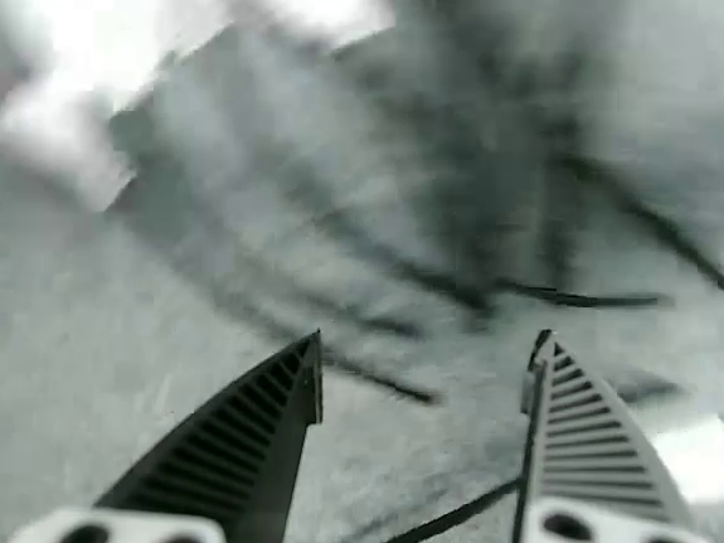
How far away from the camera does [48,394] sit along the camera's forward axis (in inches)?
8.00

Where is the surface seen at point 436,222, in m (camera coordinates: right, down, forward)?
(0.024, -0.016, 0.185)

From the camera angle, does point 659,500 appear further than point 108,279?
No

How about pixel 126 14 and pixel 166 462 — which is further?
pixel 126 14

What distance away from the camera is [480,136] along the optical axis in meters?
0.18

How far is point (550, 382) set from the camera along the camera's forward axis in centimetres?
10.6

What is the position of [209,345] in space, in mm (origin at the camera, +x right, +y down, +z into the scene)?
(-53, 26, 197)

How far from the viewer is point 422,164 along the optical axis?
180 millimetres

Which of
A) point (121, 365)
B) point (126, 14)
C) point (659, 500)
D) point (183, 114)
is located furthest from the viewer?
point (121, 365)

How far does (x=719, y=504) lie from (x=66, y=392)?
244mm

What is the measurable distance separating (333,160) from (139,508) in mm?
125

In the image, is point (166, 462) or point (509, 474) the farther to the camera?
point (509, 474)

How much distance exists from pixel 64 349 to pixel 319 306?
0.298 ft

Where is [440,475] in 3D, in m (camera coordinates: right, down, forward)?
(0.029, 0.076, 0.213)

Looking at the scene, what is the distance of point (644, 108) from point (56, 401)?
22.0cm

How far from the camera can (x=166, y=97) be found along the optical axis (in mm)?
176

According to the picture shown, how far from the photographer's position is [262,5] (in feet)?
0.55

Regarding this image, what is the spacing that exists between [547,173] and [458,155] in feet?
0.09

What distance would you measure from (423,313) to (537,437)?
0.339 ft

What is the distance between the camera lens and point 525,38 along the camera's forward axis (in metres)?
0.17

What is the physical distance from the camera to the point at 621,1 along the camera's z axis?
16.7 centimetres

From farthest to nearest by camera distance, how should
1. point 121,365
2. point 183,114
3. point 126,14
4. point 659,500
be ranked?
point 121,365, point 183,114, point 126,14, point 659,500

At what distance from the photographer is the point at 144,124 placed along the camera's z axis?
178mm
